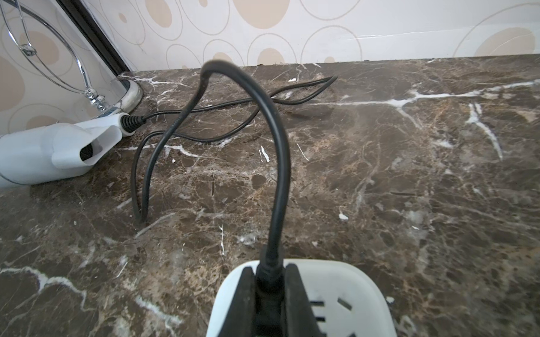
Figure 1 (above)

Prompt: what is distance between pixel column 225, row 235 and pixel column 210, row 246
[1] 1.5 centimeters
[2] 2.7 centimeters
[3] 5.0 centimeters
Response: 1

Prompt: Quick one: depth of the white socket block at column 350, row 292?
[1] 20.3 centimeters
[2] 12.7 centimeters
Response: 2

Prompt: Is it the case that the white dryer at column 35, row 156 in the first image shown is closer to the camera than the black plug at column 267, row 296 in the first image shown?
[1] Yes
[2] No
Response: 2

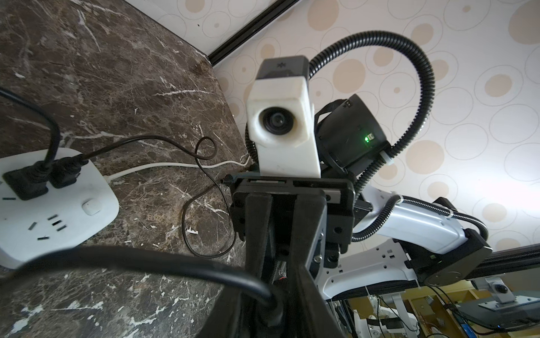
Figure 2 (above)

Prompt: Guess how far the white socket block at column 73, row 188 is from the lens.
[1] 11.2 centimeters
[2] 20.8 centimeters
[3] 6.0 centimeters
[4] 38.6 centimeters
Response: 2

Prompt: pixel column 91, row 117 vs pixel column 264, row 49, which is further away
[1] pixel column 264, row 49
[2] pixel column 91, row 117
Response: 1

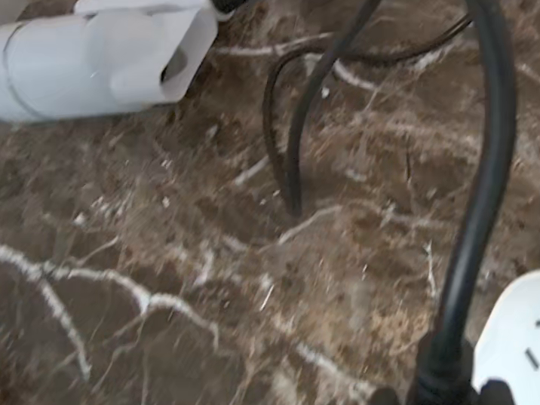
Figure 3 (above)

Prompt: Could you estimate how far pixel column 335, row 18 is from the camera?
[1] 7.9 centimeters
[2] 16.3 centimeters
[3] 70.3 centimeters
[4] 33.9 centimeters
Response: 4

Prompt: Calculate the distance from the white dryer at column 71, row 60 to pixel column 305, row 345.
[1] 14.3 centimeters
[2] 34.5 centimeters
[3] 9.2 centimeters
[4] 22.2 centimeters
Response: 4

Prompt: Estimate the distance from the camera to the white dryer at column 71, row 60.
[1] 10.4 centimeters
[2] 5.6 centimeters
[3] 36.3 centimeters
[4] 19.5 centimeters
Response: 3

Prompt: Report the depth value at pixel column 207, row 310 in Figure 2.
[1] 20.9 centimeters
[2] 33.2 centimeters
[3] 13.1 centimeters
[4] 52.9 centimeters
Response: 2

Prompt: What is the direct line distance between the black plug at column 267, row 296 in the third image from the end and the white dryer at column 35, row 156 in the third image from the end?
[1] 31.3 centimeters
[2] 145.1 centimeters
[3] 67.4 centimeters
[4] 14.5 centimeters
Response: 1

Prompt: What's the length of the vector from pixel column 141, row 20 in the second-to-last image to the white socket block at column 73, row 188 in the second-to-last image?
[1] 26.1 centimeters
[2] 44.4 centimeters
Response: 2

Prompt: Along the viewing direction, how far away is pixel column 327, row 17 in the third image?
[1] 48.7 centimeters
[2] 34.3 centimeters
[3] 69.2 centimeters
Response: 2

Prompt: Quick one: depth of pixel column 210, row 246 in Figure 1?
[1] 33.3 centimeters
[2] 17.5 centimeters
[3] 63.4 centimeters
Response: 2

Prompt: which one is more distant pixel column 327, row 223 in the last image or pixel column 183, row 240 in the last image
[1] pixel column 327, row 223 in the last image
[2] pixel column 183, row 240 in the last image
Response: 2

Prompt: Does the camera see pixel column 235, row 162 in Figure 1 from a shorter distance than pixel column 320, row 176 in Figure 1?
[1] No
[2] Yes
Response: 1

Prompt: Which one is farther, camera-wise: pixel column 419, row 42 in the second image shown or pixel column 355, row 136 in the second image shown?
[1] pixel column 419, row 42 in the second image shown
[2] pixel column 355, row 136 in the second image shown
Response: 1

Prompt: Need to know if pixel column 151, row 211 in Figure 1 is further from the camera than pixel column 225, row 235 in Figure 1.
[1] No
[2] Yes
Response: 2

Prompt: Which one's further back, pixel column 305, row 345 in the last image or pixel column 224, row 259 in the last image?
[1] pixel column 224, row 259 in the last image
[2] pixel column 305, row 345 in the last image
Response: 1

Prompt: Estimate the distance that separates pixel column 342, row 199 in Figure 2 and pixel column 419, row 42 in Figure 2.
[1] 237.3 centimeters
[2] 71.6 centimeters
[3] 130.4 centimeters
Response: 2

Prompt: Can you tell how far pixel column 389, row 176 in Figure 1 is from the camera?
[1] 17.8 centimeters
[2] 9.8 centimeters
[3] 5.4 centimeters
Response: 1

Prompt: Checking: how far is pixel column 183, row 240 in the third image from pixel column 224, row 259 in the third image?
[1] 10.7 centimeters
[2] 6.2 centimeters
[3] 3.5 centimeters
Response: 3

